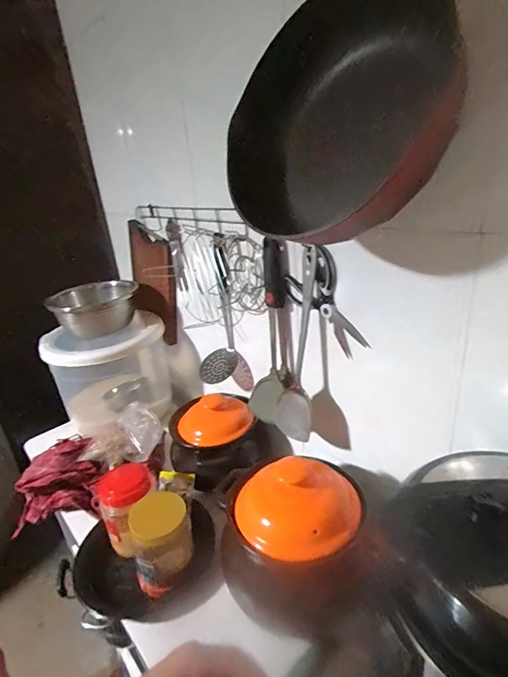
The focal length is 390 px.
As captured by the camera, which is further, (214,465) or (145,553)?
(214,465)

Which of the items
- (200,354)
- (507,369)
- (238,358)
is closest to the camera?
(507,369)

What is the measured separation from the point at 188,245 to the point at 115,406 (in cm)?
49.0

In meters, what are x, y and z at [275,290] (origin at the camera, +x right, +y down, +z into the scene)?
(0.041, -0.091, 0.742)

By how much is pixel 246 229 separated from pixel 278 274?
0.12m

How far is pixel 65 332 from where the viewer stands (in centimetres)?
106.2

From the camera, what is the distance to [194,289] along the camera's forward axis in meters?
1.00

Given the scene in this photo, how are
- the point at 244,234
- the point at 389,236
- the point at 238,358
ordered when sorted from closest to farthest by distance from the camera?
the point at 389,236 → the point at 244,234 → the point at 238,358

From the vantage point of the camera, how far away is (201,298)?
1.03 metres

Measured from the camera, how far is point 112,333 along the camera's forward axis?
1.05 meters

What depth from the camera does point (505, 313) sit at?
0.60 metres

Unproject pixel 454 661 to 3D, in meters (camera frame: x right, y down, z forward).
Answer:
(0.163, 0.262, 0.319)

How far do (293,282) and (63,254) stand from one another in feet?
2.99

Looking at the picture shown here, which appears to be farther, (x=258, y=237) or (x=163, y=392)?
(x=163, y=392)

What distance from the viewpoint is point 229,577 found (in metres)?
0.68

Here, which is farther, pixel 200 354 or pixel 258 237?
pixel 200 354

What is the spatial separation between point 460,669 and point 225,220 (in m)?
0.79

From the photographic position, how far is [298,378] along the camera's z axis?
0.73 meters

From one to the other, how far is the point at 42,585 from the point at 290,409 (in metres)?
1.50

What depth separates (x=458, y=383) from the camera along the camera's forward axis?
649 mm

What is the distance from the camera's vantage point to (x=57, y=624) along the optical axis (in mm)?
1423

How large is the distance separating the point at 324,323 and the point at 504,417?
1.063 ft

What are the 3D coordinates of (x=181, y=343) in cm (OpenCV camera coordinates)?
(-22.1, 1.7, 120.3)
